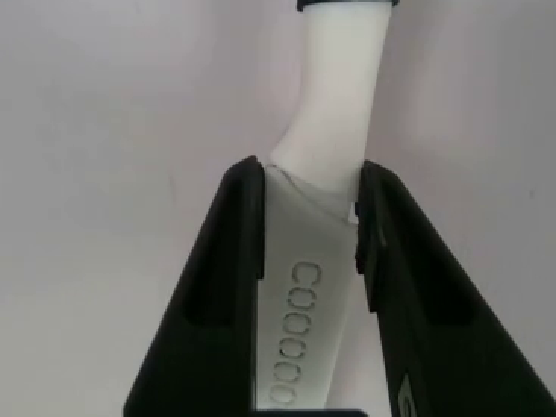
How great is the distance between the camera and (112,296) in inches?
6.50

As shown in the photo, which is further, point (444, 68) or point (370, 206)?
point (444, 68)

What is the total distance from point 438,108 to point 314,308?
0.235 ft

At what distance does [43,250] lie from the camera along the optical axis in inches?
6.42

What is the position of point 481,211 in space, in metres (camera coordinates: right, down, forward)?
(0.064, 0.001, 0.157)

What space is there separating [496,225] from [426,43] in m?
0.061

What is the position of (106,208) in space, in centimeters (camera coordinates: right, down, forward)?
(-5.6, 0.0, 16.0)

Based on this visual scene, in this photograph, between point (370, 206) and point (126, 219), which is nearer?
point (370, 206)

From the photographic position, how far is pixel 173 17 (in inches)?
5.82

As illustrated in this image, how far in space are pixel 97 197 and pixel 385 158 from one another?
93 millimetres

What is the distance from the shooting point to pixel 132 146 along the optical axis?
156mm

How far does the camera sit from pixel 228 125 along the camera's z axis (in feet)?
0.503

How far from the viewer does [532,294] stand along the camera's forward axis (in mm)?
162

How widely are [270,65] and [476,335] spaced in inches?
3.97

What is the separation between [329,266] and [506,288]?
0.069 metres

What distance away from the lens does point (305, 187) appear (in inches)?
4.83

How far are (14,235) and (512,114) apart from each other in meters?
0.164

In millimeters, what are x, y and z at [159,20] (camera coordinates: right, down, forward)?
(-36, -57, 148)

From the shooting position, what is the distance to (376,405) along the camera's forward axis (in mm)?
167

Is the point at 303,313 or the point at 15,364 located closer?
the point at 303,313

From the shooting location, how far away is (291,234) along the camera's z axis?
5.01 inches
